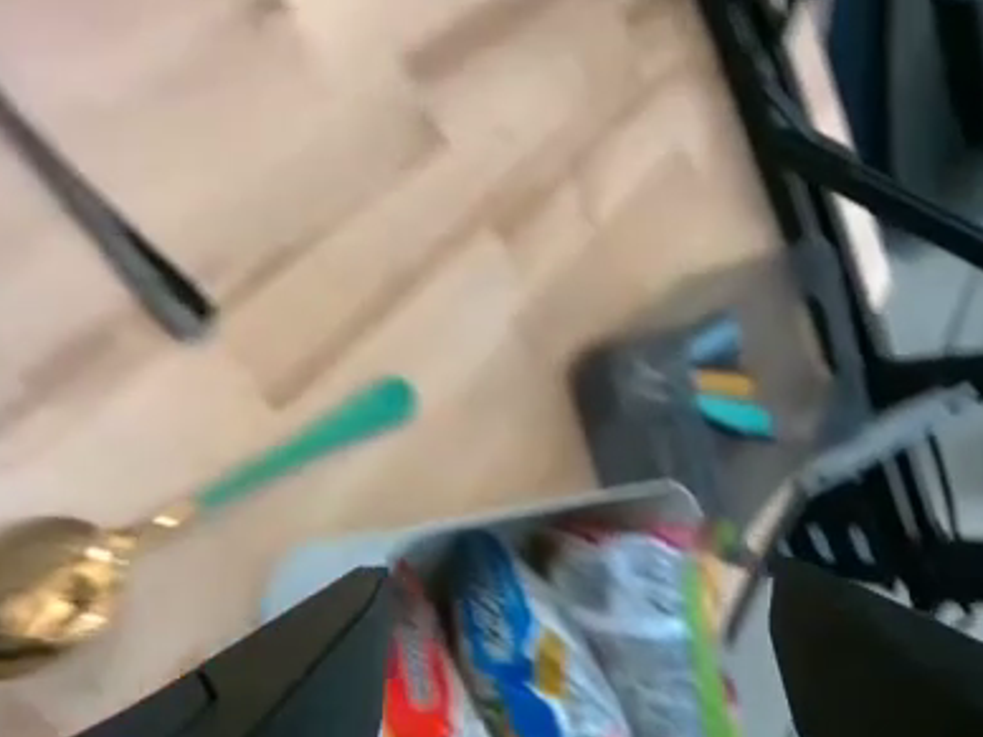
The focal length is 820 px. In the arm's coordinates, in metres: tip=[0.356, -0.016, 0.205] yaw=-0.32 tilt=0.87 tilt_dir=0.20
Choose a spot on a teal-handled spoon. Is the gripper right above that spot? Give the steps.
Teal-handled spoon: pixel (34, 606)
Going straight down, the gripper lands at: (69, 533)
Error right in the image ≈ -0.014 m
Error up in the image ≈ -0.019 m
Image right, in the arm's axes = (cos(yaw), sin(yaw)) = (cos(-0.32), sin(-0.32)) = (0.949, -0.315)
Image up, in the arm's axes = (-sin(yaw), cos(yaw)) = (0.315, 0.949)
Move = error right × image right + error up × image up = -0.014 × (0.949, -0.315) + (-0.019) × (0.315, 0.949) = (-0.019, -0.014) m
Goal = tip + move = (0.356, -0.016) + (-0.019, -0.014) = (0.337, -0.030) m
Length of the move = √((-0.019)² + (-0.014)²) = 0.024 m
Lined up (within 0.02 m)? 0.024 ≥ 0.02, so no
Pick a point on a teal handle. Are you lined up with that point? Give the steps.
Teal handle: pixel (378, 409)
Going straight down, the gripper lands at: (69, 533)
Error right in the image ≈ 0.127 m
Error up in the image ≈ 0.048 m
Image right, in the arm's axes = (cos(yaw), sin(yaw)) = (cos(-0.32), sin(-0.32)) = (0.949, -0.315)
Image up, in the arm's axes = (-sin(yaw), cos(yaw)) = (0.315, 0.949)
Move = error right × image right + error up × image up = 0.127 × (0.949, -0.315) + 0.048 × (0.315, 0.949) = (0.136, 0.006) m
Goal = tip + move = (0.356, -0.016) + (0.136, 0.006) = (0.492, -0.010) m
Length of the move = √(0.136² + 0.006²) = 0.136 m
Lined up (within 0.02 m)? 0.136 ≥ 0.02, so no
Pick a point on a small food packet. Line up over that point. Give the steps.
Small food packet: pixel (632, 576)
Going straight down, the gripper lands at: (69, 533)
Error right in the image ≈ 0.197 m
Error up in the image ≈ -0.023 m
Image right, in the arm's axes = (cos(yaw), sin(yaw)) = (cos(-0.32), sin(-0.32)) = (0.949, -0.315)
Image up, in the arm's axes = (-sin(yaw), cos(yaw)) = (0.315, 0.949)
Move = error right × image right + error up × image up = 0.197 × (0.949, -0.315) + (-0.023) × (0.315, 0.949) = (0.180, -0.084) m
Goal = tip + move = (0.356, -0.016) + (0.180, -0.084) = (0.536, -0.100) m
Length of the move = √(0.180² + (-0.084)²) = 0.199 m
Lined up to begin with (within 0.02 m)? 0.199 ≥ 0.02, so no
